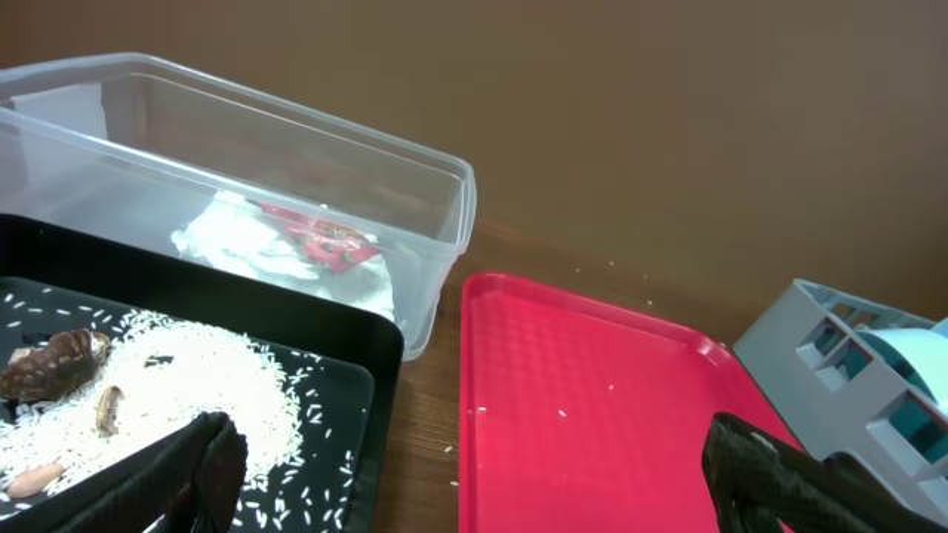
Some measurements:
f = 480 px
Question: left or right for the black tray at [67, 259]
Answer: left

Question: What's the forward offset of the red tray at [597, 384] from the fingertips along the tool axis?
Answer: 25.2 centimeters

Question: From the tips of the fingers, how far forward along the approach axis is the black tray at [67, 259]?
Answer: 19.6 centimeters

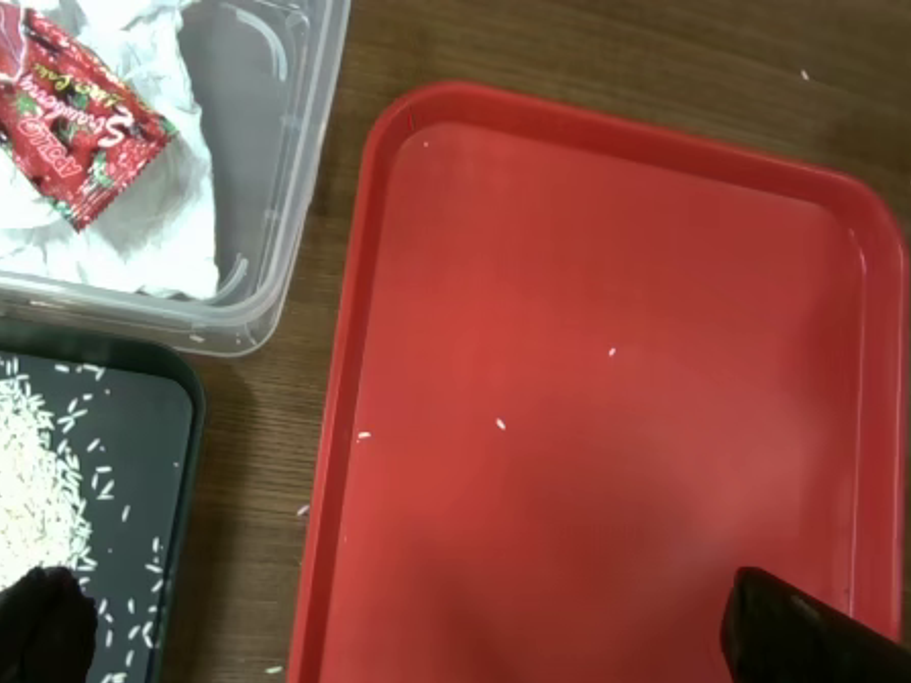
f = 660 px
Question: left or right for the red tray at [618, 374]
Answer: right

Question: What's the forward offset of the black tray at [143, 418] from the fingertips along the tool axis?
Answer: 17.6 centimeters

Question: From the tips of the fingers, how far forward along the approach axis is the red tray at [618, 374]?
Answer: 22.5 centimeters

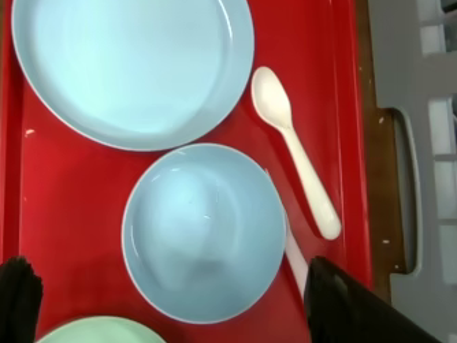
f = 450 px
Question: left or right for the red tray at [67, 176]
Answer: left

Question: What's the forward offset of the red tray at [67, 176] from the fingertips along the tool axis?
Answer: 20.0 centimeters

Question: From the tips of the fingers, how far forward along the approach axis is the spoon at [271, 101]?
Answer: 26.9 centimeters

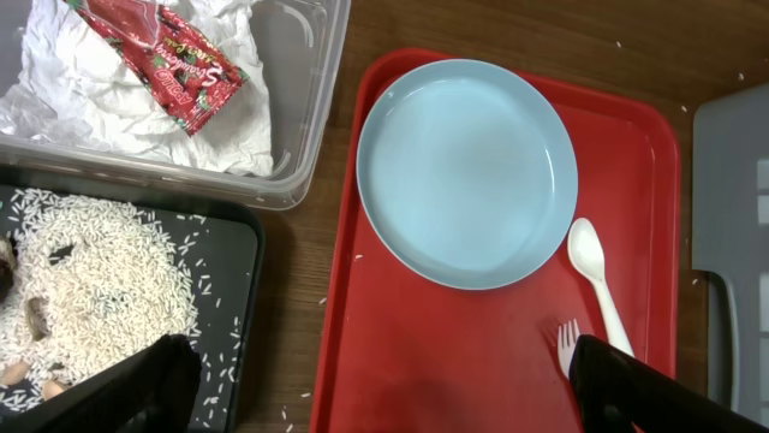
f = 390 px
Question: left or right for the spoon at [585, 251]
Answer: right

Question: What's the forward offset of the spoon at [585, 251] from the fingertips along the tool axis?
Answer: 21.3 centimeters

Question: From the tips of the fingers, how far forward along the approach axis is the red tray at [439, 365]?
Answer: 15.2 centimeters

